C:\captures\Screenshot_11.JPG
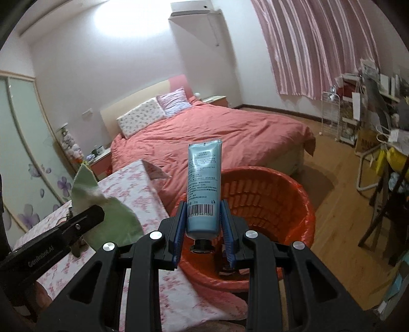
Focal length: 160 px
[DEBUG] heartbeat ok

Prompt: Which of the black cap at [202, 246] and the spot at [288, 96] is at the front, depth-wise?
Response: The black cap at [202, 246].

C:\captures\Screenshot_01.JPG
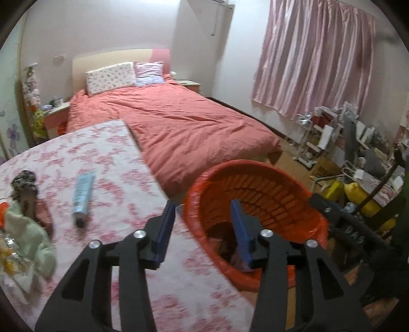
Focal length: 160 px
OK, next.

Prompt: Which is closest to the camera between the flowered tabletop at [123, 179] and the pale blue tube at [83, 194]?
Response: The pale blue tube.

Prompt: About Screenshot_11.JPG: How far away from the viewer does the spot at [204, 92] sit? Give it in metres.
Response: 2.62 m.

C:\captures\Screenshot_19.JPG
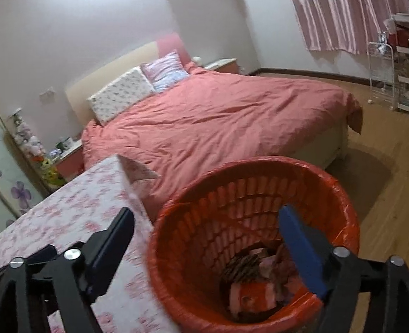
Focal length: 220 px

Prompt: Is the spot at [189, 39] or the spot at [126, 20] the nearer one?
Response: The spot at [126, 20].

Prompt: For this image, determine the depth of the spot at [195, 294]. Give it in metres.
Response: 0.29 m.

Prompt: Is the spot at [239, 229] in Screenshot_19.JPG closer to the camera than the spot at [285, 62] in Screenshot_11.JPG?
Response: Yes.

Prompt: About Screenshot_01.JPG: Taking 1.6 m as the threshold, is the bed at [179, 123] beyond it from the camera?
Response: No.

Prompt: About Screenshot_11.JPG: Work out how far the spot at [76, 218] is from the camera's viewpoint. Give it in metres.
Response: 0.10 m.

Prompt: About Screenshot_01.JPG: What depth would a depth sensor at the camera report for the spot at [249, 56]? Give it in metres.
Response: 2.13 m.

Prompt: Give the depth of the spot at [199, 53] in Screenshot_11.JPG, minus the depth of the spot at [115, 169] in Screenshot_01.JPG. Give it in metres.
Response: 2.03 m.

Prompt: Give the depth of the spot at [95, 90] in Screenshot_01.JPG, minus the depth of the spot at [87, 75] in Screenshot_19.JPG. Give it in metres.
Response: -0.61 m.

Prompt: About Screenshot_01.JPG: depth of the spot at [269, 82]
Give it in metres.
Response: 2.06 m.

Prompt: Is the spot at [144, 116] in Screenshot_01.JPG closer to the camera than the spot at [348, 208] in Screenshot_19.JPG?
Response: No.

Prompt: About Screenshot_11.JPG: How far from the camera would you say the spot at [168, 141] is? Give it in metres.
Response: 1.43 m.

